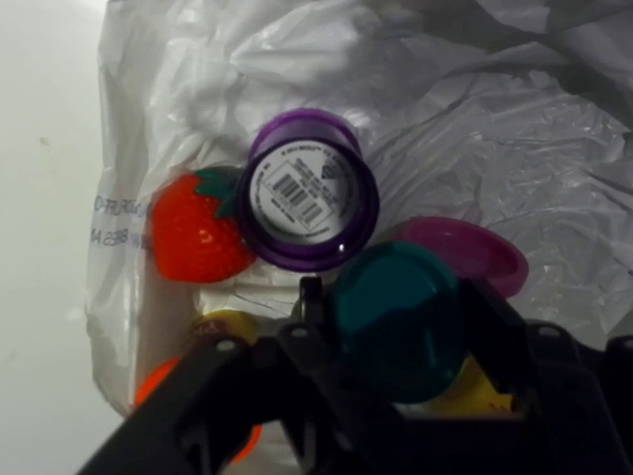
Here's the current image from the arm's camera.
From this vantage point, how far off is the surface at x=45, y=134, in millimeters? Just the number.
210
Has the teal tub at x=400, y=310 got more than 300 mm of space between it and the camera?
No.
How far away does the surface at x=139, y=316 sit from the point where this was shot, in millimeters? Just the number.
194
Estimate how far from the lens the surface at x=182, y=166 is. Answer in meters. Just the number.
0.189
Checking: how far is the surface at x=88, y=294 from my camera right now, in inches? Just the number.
7.4
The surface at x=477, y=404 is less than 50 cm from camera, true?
Yes.
